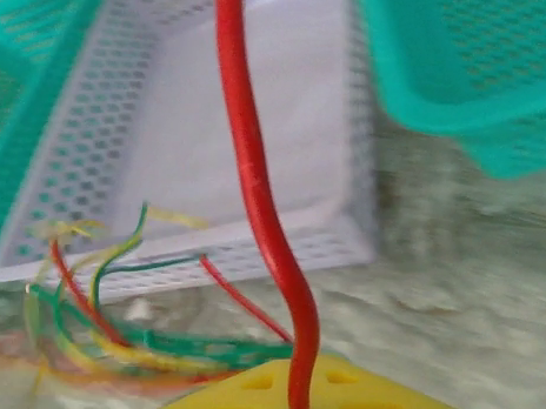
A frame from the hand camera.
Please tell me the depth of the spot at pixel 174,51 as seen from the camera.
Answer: The distance between the lens and the spot at pixel 174,51 is 50 centimetres.
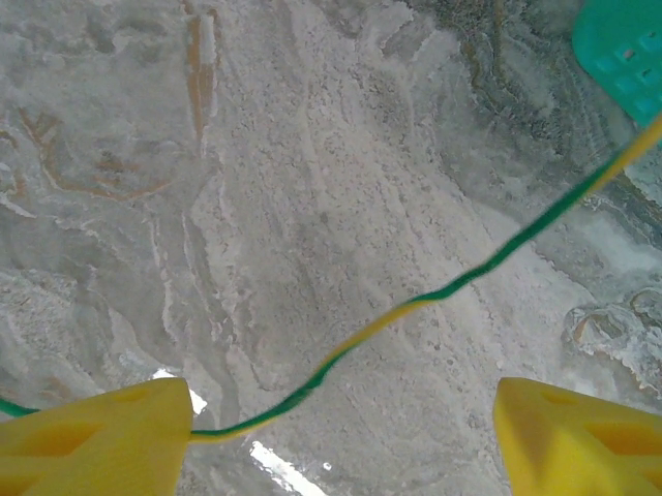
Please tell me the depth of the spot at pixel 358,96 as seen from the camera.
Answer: The distance between the lens and the spot at pixel 358,96 is 16 centimetres.
